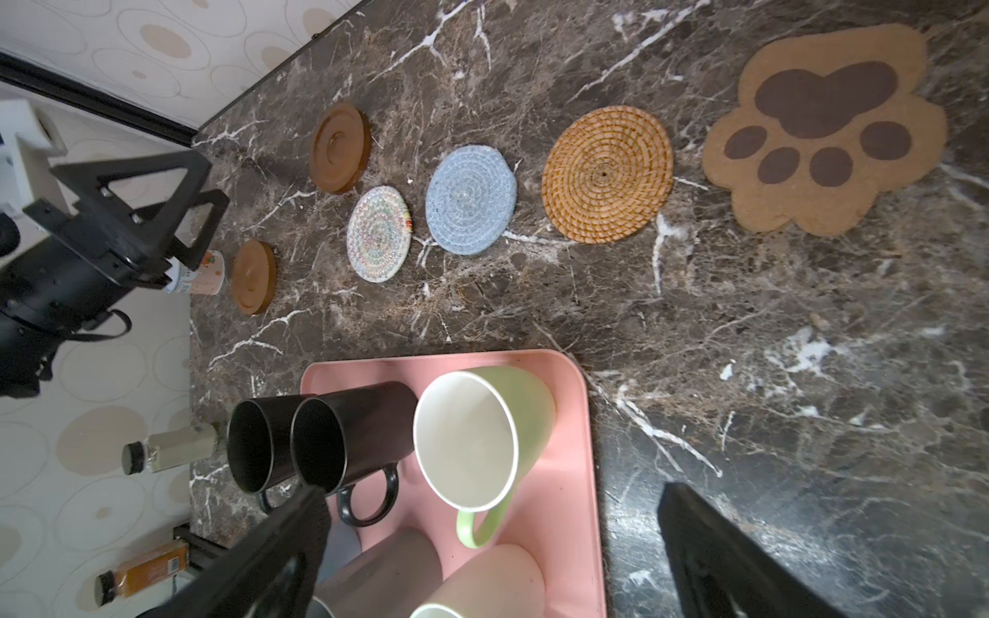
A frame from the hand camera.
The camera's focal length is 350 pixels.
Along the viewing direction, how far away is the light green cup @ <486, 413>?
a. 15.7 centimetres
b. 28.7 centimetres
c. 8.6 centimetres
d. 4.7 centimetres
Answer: b
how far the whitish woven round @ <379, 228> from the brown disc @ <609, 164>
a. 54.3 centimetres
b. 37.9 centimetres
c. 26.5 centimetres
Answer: c
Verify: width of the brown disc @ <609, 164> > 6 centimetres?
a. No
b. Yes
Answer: b
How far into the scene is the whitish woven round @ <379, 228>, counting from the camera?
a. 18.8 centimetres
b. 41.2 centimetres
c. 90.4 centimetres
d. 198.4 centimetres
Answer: b
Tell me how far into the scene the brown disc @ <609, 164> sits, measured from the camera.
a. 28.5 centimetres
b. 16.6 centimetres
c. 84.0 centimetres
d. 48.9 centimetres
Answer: a
